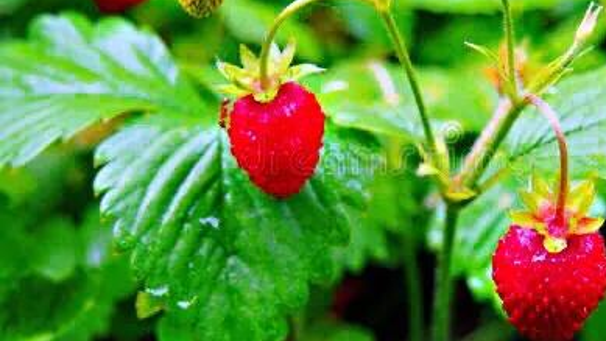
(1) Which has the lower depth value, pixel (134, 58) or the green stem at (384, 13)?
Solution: The green stem at (384, 13) is nearer.
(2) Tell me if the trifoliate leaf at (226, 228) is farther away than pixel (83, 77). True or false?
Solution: False
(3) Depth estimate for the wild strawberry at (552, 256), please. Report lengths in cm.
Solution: Close to 17.0 cm.
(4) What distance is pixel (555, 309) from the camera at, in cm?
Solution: 16.9 cm from the camera.
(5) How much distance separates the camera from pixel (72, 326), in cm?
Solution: It's about 21.1 cm away.
